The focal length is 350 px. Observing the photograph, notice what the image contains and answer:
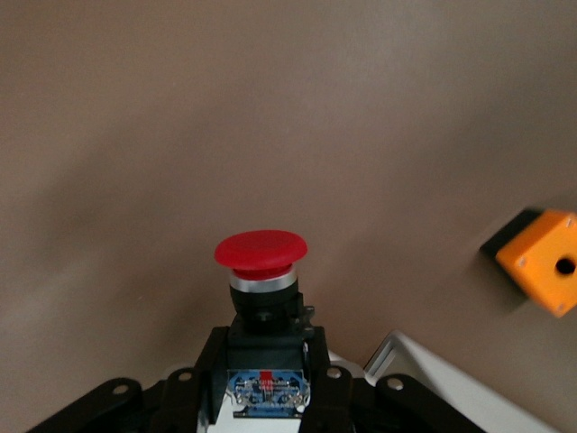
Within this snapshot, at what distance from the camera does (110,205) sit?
1.262 feet

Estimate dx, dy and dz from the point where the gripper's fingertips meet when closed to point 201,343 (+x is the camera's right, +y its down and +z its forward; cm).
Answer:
(-9.5, 8.8, 24.7)

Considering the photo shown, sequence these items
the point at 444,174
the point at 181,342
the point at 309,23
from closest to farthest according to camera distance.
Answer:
the point at 309,23
the point at 444,174
the point at 181,342

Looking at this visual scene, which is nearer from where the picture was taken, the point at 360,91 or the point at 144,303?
the point at 360,91

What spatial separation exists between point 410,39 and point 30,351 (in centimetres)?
55.7

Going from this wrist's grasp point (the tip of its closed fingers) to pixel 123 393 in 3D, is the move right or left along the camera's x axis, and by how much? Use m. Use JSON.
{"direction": "left", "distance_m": 0.040}

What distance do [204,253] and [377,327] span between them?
0.718ft

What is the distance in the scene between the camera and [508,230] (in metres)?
0.38

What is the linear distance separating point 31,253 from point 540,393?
62.7 centimetres

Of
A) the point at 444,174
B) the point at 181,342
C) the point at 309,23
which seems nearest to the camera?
the point at 309,23

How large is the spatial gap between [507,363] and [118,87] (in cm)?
54.8

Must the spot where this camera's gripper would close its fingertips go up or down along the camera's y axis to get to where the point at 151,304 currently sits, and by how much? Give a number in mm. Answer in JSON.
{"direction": "down", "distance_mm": 40}

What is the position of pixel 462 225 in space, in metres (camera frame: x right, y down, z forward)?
(0.195, 0.008, 0.394)

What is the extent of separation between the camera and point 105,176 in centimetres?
38.0

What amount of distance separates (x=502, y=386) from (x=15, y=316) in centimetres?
58.7

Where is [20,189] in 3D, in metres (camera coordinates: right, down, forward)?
(-0.298, -0.031, 0.381)

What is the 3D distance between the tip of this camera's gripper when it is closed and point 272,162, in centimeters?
24.8

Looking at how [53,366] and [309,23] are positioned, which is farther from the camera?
[53,366]

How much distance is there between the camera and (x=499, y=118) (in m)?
0.38

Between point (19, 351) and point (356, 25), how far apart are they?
53.1 centimetres

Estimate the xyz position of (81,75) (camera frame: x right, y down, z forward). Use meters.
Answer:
(-0.221, -0.151, 0.365)

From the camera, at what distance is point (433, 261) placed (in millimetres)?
399

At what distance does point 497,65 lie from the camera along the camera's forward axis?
36.8 cm

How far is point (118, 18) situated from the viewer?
357 mm

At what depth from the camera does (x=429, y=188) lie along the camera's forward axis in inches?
15.24

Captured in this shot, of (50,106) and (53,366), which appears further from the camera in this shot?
(53,366)

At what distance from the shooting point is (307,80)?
0.37m
